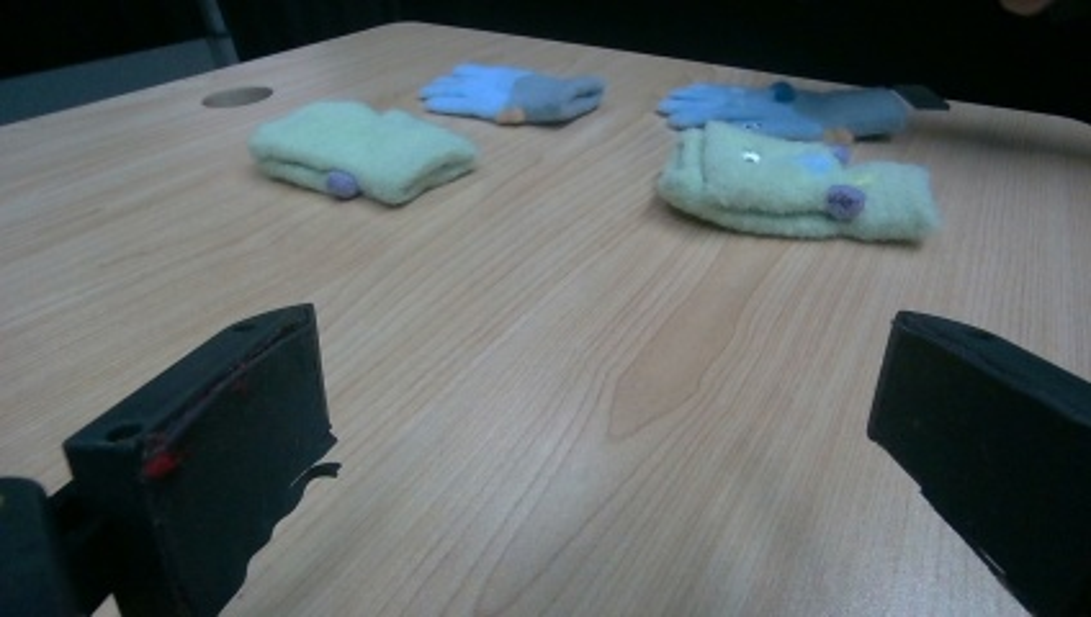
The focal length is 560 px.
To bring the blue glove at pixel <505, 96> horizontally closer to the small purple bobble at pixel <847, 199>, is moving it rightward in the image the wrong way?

no

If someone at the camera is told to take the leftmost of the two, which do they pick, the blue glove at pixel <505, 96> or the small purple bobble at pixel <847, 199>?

the blue glove

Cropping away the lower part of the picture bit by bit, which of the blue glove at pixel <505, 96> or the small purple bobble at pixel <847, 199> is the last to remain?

the blue glove

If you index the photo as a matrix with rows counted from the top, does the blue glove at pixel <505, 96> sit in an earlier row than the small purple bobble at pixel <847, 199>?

yes

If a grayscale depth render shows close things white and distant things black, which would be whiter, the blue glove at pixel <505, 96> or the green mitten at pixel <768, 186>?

the green mitten

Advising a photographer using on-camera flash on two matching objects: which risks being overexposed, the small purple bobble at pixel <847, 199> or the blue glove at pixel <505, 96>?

the small purple bobble

